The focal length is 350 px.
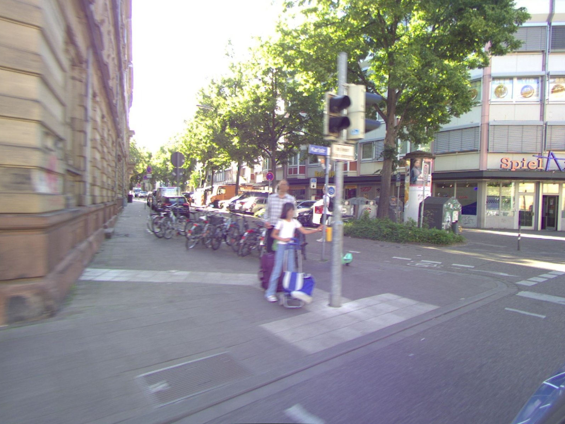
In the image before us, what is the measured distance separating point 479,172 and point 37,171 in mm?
23527

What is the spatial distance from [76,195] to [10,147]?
12.5 feet

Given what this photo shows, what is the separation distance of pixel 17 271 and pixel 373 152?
28.0m

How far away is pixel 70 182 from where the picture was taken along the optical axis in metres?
6.72

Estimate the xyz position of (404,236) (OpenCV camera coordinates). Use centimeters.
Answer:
(472, 93, 1369)

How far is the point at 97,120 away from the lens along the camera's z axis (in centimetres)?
1016

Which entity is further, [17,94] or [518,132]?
[518,132]

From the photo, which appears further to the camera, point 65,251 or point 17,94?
point 65,251

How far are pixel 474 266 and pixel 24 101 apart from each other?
30.0 feet

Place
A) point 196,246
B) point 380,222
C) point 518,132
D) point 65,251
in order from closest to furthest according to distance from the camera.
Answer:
point 65,251, point 196,246, point 380,222, point 518,132

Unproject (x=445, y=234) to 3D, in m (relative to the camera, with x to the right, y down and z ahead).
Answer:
(6.40, 0.84, 13.97)

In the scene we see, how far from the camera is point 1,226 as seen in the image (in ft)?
12.2

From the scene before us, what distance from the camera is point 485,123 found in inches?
896

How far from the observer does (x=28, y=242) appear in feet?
12.8

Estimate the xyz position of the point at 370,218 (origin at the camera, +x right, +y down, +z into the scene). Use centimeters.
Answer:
(408, 27, 1634)

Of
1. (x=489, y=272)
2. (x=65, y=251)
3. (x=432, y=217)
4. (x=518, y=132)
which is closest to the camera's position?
(x=65, y=251)

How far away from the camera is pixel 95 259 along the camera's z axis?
7221 millimetres

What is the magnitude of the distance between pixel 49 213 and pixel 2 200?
1.59 ft

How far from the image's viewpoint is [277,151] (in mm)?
26730

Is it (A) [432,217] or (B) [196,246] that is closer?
(B) [196,246]

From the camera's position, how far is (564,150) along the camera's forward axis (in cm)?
2226

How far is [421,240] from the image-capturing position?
13.5 metres

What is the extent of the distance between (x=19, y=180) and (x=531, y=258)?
12052 millimetres
